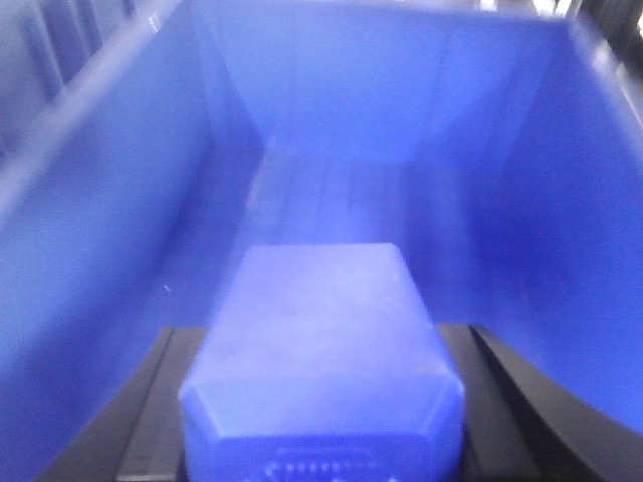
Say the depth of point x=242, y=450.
6.8 cm
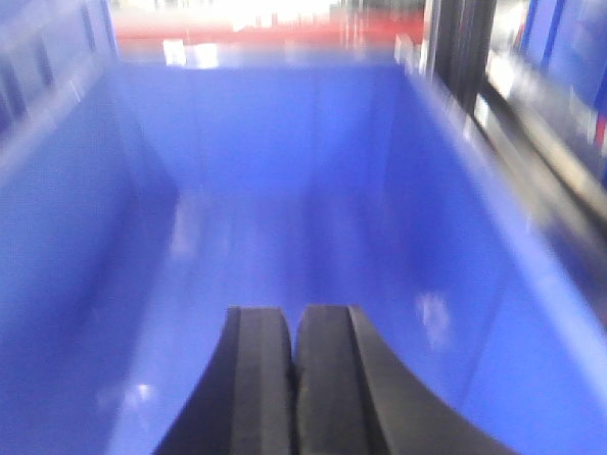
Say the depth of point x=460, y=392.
37.9 cm
